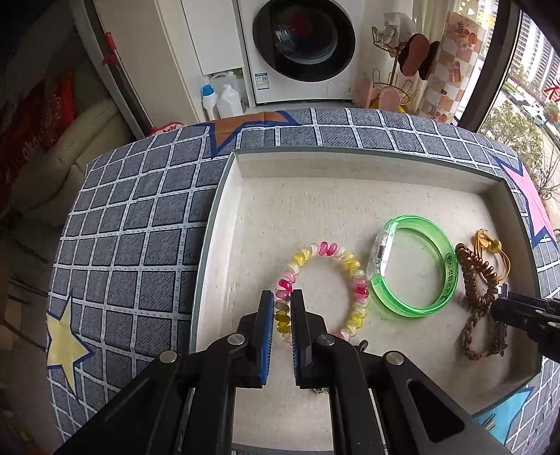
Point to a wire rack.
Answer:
(399, 85)

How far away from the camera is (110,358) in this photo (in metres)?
0.128

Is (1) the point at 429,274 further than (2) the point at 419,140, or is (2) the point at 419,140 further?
(2) the point at 419,140

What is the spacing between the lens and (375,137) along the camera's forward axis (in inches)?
8.56

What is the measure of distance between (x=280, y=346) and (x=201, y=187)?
6.21 inches

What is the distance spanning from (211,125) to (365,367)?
0.921 feet

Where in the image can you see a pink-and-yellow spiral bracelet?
(327, 249)

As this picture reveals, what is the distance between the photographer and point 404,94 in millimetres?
988

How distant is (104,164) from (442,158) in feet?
1.535

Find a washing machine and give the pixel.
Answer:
(302, 45)

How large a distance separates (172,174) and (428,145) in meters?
0.301

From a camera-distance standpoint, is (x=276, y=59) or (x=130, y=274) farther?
(x=276, y=59)

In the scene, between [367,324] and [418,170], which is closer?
[367,324]

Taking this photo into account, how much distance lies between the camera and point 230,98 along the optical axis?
0.990 meters

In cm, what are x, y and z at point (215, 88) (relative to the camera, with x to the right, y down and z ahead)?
(-35.0, -76.1, 99.8)

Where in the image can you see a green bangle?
(449, 267)

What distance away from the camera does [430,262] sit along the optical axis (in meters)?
0.145

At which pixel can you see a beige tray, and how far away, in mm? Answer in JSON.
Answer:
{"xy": [224, 210], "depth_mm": 161}

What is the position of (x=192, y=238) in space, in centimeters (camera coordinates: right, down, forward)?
(-7.5, 0.9, 17.8)

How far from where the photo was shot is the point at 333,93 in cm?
109.9

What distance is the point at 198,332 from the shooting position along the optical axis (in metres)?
0.113

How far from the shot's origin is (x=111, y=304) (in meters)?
0.153
